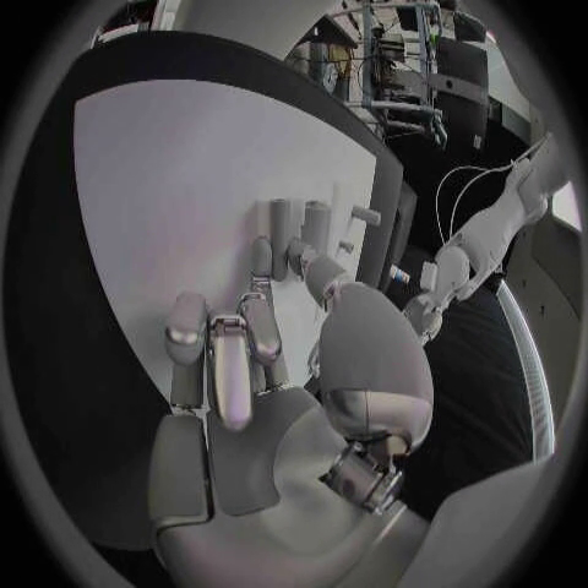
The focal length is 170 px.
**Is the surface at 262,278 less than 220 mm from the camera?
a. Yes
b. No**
a. Yes

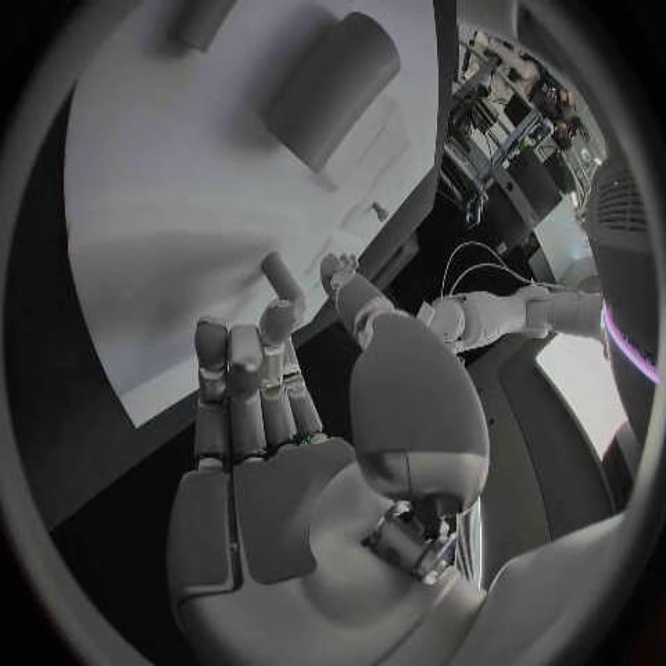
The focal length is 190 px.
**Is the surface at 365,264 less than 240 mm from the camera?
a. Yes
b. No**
b. No

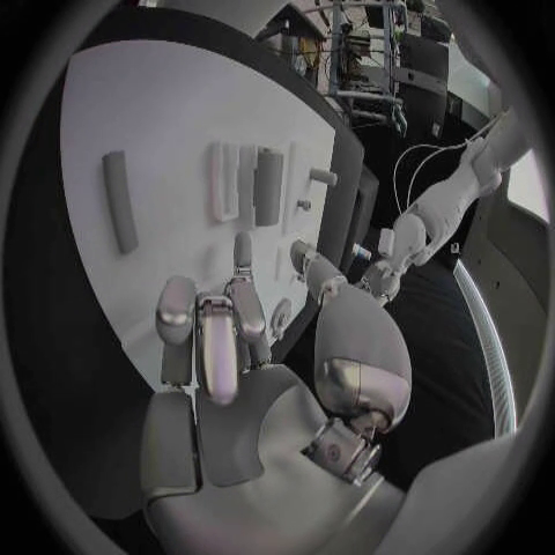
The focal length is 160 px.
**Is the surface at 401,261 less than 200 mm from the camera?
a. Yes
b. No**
b. No

